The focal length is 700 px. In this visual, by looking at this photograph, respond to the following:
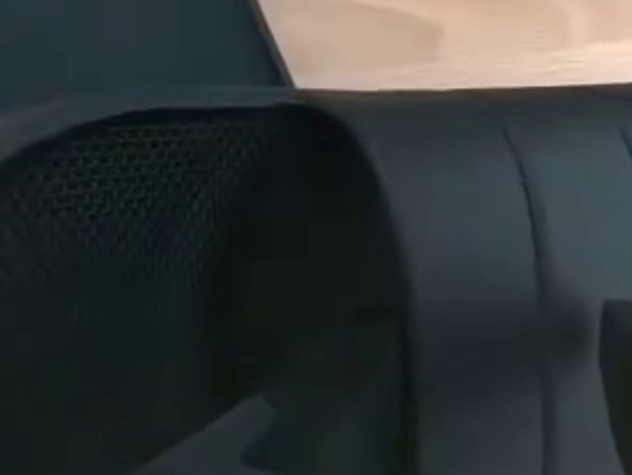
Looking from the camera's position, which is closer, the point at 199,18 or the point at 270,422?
the point at 270,422

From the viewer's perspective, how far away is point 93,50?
0.634ft

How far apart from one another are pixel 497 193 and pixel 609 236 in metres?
0.025

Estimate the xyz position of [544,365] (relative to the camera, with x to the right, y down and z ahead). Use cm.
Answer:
(3.5, 2.0, 10.5)

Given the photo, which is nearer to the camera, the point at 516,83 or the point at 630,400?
the point at 630,400

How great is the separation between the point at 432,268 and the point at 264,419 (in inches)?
1.41

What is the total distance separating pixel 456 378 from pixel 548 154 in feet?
0.129

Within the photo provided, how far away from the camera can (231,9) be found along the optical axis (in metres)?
0.201

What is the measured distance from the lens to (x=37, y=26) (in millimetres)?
191

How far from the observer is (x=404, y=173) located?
0.097 meters

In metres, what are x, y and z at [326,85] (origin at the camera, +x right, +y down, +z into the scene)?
(0.004, -0.050, 0.231)

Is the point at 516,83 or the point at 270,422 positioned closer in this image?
the point at 270,422

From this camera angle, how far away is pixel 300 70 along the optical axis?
0.755 ft

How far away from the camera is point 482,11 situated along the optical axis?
0.802 feet

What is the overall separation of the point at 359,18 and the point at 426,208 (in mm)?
156

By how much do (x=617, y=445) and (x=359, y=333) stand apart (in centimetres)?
4.0

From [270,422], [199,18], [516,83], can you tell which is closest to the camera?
[270,422]

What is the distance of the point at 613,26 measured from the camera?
25.5 cm

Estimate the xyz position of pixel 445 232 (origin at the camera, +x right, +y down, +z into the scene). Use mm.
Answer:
(18, -1, 97)

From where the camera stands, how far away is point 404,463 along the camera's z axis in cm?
9.5

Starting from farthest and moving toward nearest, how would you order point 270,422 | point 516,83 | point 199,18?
1. point 516,83
2. point 199,18
3. point 270,422

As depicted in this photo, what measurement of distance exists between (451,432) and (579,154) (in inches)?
1.97

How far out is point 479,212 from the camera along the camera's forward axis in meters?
0.100
